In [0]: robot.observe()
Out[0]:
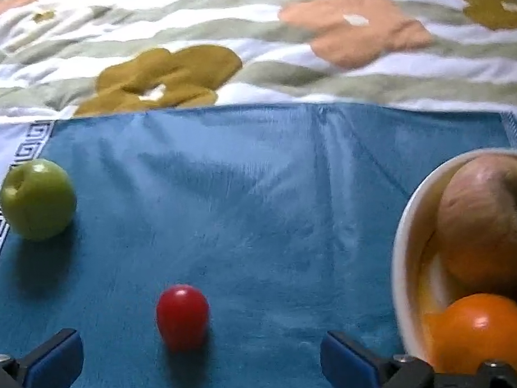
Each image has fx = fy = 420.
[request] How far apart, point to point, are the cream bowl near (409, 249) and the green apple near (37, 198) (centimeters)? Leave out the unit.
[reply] 22.2
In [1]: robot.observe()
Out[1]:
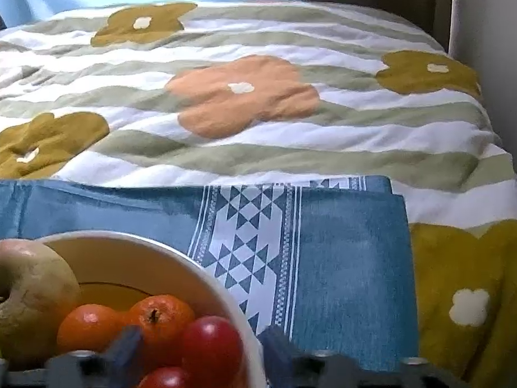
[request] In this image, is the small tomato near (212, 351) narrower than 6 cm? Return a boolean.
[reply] True
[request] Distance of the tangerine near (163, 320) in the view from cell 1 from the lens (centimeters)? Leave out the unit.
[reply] 20.1
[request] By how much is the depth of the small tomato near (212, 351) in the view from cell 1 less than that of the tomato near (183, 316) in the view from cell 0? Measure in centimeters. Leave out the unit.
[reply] 3.2
